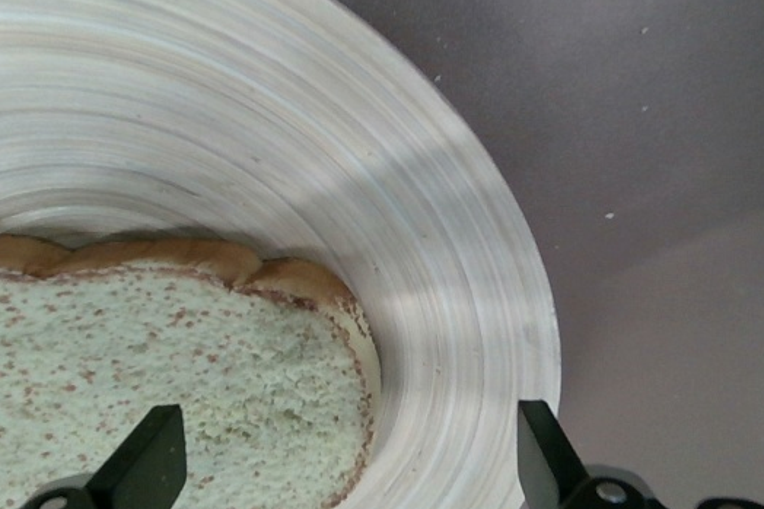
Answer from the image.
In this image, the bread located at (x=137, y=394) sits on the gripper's left.
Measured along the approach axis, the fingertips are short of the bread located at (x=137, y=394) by 0.023 m.
